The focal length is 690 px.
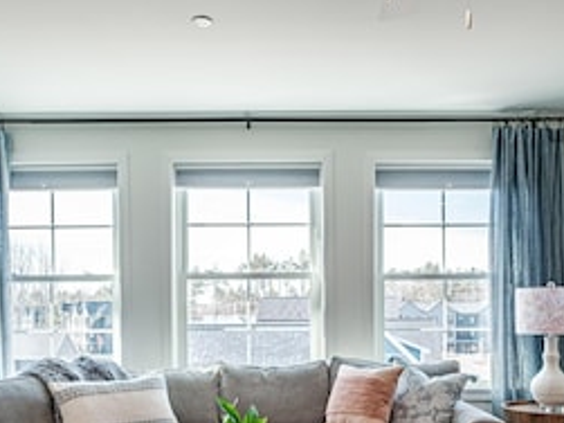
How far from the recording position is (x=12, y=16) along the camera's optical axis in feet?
10.4

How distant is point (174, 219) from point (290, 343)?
1146 millimetres

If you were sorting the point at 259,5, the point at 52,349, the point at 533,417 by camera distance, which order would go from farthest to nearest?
1. the point at 52,349
2. the point at 533,417
3. the point at 259,5

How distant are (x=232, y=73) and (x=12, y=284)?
6.95 ft

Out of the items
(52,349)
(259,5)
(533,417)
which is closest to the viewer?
(259,5)

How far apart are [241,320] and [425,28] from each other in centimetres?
224

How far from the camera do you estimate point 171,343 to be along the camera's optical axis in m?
4.53

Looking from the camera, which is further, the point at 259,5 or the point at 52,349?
the point at 52,349

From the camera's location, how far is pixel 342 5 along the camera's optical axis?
10.1 feet

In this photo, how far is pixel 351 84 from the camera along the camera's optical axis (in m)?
4.10

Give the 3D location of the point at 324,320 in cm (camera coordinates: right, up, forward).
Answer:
(28, -74, 455)

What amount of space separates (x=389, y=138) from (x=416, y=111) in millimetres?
242

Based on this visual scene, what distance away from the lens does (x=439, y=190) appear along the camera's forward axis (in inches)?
187

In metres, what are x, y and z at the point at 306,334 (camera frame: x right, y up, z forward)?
(0.17, -0.85, 4.63)

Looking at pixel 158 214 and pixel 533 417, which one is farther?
pixel 158 214

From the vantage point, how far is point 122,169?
467 centimetres

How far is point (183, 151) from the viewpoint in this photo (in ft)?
15.4

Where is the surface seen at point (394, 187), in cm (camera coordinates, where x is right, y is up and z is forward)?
(75, 14, 473)

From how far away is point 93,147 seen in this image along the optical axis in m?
4.71

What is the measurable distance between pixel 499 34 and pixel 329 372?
2063 millimetres

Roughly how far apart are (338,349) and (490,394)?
1.05 m

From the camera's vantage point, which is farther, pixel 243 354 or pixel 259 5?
pixel 243 354

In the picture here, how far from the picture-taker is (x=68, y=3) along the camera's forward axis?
306 centimetres
